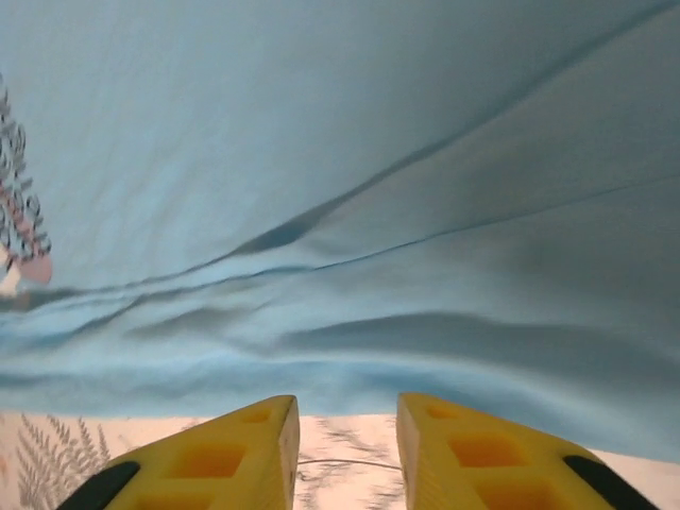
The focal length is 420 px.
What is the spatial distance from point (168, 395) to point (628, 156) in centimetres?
21.3

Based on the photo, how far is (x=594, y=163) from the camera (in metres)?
0.11

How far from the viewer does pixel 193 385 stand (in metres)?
0.20

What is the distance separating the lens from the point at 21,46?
219 millimetres

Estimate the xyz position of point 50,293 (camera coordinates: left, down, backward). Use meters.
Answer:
(0.175, 0.023, -0.246)

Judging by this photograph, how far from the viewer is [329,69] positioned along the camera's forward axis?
0.14 m

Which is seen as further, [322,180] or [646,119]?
[322,180]

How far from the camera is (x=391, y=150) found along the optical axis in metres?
0.13

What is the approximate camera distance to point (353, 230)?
146 millimetres

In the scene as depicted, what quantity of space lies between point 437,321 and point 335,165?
0.06m

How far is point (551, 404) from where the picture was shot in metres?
0.12

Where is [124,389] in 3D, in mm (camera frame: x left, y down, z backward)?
(117, 72, -221)

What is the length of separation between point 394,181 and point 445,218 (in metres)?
0.02

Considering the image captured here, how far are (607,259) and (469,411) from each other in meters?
0.06

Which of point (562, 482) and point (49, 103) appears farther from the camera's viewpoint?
point (49, 103)

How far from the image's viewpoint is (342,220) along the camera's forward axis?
0.15 meters
